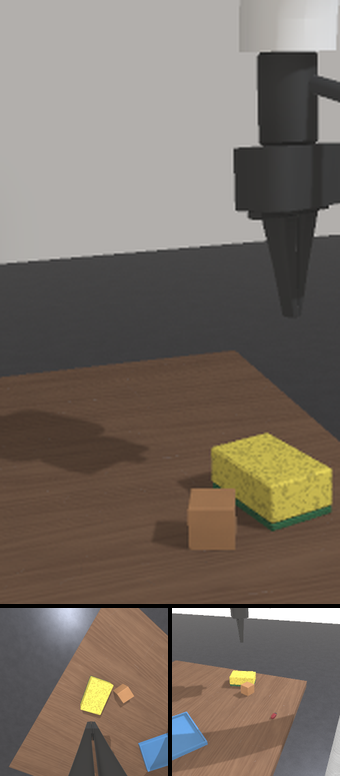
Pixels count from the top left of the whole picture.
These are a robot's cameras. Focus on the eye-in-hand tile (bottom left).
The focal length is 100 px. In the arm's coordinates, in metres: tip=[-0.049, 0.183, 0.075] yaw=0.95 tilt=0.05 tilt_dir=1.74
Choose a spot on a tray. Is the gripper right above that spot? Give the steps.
Tray: at (155, 752)
Spot straight below the gripper: (86, 696)
Offset right in the picture: about 0.266 m
Offset up in the picture: about -0.248 m
Picture right, in the arm's axes = (cos(yaw), sin(yaw)) = (cos(0.95), sin(0.95)) = (0.582, 0.813)
Picture up, in the arm's axes = (-sin(yaw), cos(yaw)) = (-0.813, 0.582)
Move = offset right * picture right + offset up * picture up = 0.266 * (0.582, 0.813) + (-0.248) * (-0.813, 0.582) = (0.356, 0.072) m
Goal = tip + move = (-0.049, 0.183) + (0.356, 0.072) = (0.307, 0.255) m
Distance to move = sqrt(0.356^2 + 0.072^2) = 0.363 m
Lined up (within 0.02 m)? 0.363 >= 0.02, so no
